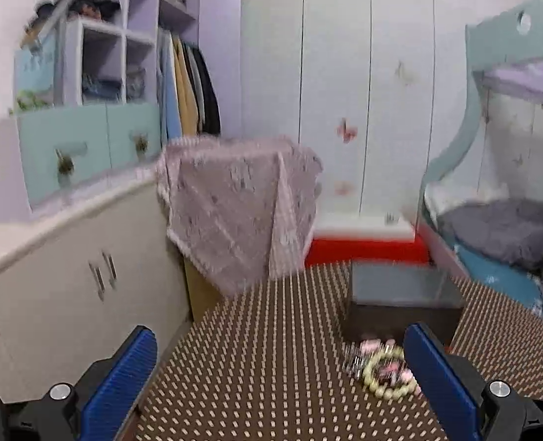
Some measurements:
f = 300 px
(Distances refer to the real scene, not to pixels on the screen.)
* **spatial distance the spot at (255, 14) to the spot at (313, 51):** 42 cm
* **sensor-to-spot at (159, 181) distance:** 109 cm
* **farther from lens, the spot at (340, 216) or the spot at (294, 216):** the spot at (340, 216)
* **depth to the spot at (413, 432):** 21 cm
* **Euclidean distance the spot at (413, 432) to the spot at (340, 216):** 161 cm
